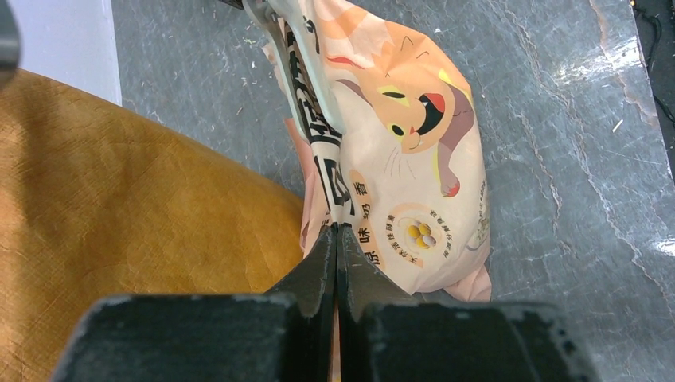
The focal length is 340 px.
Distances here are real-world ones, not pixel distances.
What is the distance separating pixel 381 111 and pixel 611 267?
193mm

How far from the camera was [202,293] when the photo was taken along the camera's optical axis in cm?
17.3

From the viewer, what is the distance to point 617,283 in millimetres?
231

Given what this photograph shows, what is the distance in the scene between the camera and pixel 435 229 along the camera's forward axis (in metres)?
0.193

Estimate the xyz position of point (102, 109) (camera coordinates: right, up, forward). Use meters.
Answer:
(-0.134, 0.046, 0.190)

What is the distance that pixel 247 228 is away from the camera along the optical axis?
0.686 feet

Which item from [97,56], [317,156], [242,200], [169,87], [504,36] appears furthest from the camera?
[97,56]

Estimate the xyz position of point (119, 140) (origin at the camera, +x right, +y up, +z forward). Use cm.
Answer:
(-12.0, 2.8, 18.3)

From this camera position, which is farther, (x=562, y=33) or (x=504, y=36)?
(x=504, y=36)

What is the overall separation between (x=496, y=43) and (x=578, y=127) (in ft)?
0.294

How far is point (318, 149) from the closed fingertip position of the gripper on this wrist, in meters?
0.039

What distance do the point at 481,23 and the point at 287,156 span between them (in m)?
0.234

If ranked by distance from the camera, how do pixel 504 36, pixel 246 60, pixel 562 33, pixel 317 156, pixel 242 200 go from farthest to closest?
pixel 246 60 → pixel 504 36 → pixel 562 33 → pixel 242 200 → pixel 317 156

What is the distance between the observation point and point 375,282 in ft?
0.286

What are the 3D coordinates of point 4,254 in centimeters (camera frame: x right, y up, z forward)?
(-11.9, -2.2, 11.9)

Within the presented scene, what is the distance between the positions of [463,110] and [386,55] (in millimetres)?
61

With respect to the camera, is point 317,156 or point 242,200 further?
point 242,200

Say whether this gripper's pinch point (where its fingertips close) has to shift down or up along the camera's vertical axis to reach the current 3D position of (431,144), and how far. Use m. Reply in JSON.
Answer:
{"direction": "up", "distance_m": 0.047}

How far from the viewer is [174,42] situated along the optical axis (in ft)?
1.724

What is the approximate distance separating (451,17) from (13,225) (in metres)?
0.312

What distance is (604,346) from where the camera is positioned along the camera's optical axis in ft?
0.771

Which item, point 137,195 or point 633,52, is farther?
point 633,52

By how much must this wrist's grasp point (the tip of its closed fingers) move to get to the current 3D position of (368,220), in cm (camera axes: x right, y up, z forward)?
(1.5, 0.4, 2.8)

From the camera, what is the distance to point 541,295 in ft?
0.839

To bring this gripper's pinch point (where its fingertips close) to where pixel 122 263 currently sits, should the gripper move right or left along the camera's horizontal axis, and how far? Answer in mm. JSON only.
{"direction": "left", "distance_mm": 95}

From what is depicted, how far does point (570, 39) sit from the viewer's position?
0.794 feet

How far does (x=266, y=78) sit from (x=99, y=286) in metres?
0.328
